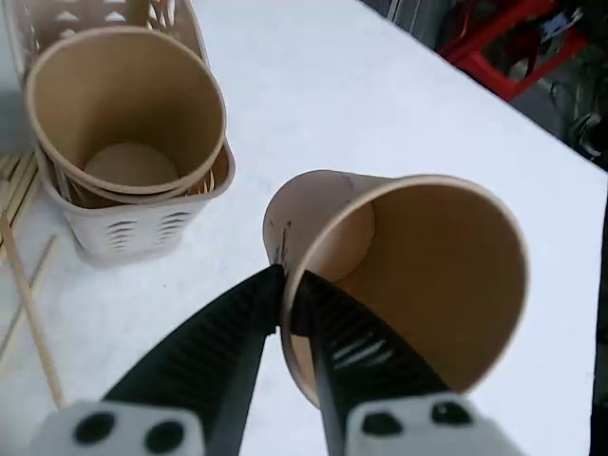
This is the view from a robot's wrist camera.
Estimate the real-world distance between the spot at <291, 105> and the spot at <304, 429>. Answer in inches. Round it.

11 in

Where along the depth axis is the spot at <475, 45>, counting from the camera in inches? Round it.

56 in

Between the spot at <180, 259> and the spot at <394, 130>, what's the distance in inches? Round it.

10 in

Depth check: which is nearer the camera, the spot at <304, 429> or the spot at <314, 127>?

the spot at <304, 429>

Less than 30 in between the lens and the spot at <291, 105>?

yes

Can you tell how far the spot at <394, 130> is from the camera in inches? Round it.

17 in

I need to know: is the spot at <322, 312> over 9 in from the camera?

no

